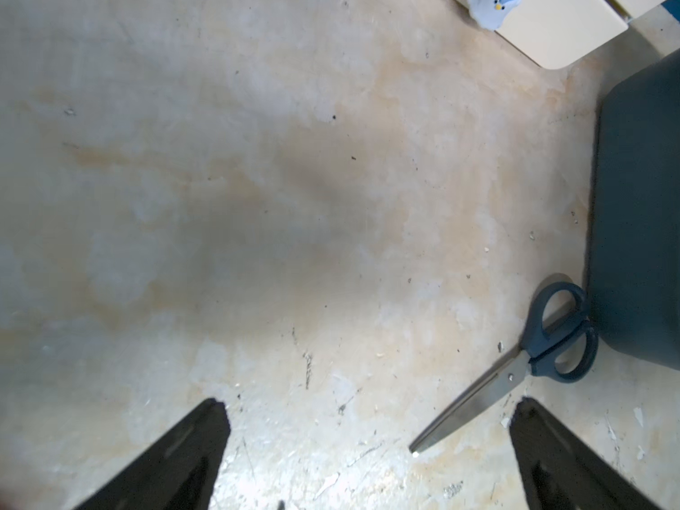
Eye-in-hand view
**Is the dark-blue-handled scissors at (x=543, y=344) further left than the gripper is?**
No

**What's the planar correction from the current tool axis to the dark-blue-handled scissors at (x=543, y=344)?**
Right: 11.4 cm / down: 6.3 cm

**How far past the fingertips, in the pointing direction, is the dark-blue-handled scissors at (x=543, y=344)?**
About 9.2 cm

